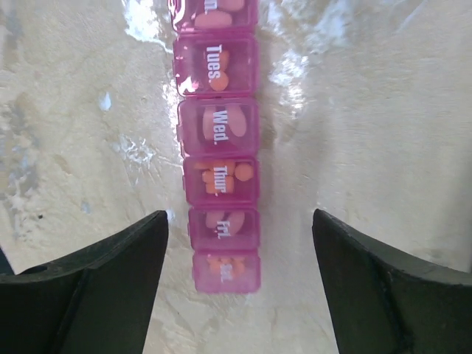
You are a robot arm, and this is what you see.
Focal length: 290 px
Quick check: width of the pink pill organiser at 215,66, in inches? 1.1 in
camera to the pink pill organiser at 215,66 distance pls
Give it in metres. 0.135 m
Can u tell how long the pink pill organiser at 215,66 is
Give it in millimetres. 40 mm
